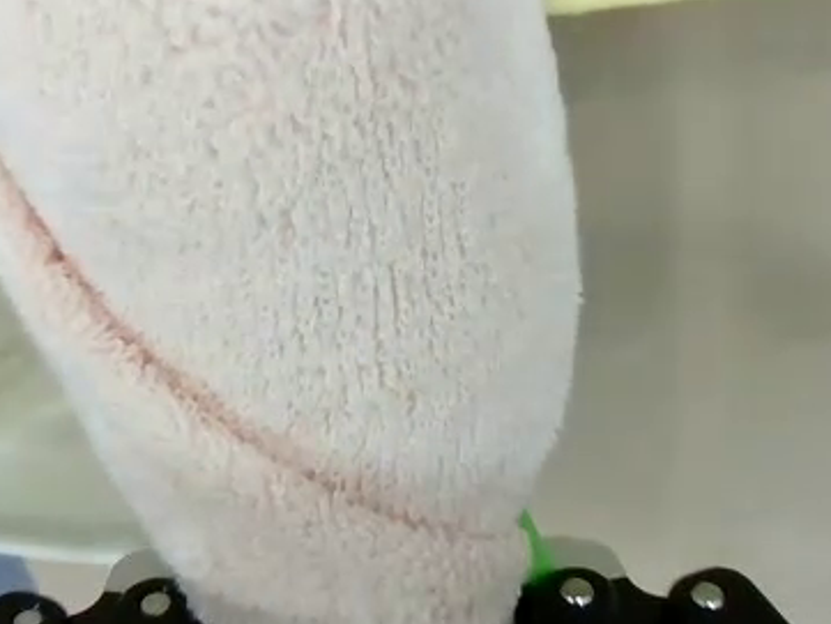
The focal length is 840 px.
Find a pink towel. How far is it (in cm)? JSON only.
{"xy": [247, 44], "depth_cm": 6.9}
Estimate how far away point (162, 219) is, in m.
0.077
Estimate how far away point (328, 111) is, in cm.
7.3
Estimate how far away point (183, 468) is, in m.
0.088
